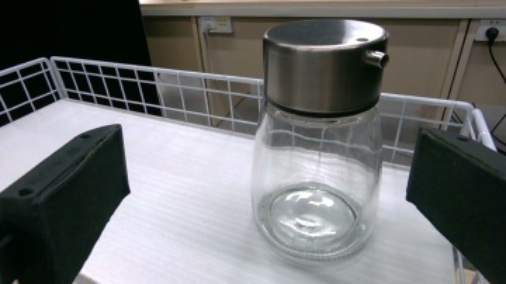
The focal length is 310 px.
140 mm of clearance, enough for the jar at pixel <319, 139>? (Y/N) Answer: Y.
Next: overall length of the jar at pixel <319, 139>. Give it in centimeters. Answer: 11.7 cm.
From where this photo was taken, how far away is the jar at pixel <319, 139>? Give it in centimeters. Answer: 12.5 cm.
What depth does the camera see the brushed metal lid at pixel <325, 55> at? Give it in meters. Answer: 0.108 m.
